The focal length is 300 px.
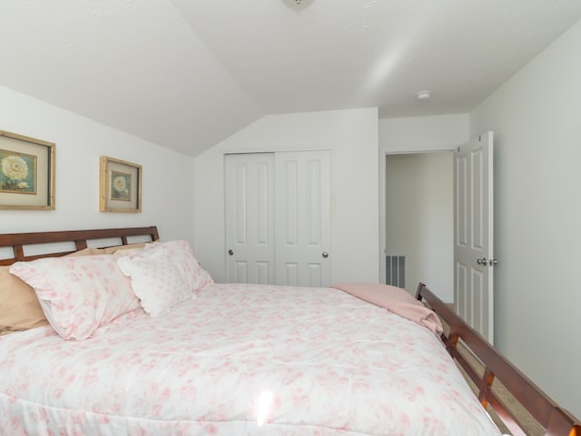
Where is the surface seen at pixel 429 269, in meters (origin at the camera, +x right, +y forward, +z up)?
(2.10, 4.62, -0.77)

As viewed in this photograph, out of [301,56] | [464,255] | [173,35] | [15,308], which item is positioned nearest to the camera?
[15,308]

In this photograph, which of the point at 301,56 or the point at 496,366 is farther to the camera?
the point at 301,56

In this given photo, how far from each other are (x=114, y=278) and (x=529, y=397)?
1797 mm

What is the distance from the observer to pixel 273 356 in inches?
48.0

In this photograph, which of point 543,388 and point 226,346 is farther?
point 543,388

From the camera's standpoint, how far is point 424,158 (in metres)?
4.67

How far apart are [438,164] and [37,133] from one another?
4717mm

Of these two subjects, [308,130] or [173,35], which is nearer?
[173,35]

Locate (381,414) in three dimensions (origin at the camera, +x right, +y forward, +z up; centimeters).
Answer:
(28, 95, -61)

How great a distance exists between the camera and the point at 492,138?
266 centimetres

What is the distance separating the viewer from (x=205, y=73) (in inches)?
90.5

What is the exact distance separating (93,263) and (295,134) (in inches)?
95.4

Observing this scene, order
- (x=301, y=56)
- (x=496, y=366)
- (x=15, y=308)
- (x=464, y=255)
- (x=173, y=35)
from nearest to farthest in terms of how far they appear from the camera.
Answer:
(x=496, y=366), (x=15, y=308), (x=173, y=35), (x=301, y=56), (x=464, y=255)

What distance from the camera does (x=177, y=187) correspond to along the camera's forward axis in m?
3.25

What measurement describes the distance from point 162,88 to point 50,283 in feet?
5.00

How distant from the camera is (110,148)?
2321mm

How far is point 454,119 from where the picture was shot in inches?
137

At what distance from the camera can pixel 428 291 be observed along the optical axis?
2.00 metres

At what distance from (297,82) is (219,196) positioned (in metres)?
1.62

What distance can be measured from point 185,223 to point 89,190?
52.4 inches

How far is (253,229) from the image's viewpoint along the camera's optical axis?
353 centimetres

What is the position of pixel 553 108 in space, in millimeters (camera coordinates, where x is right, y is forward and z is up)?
(1765, 2046, 732)
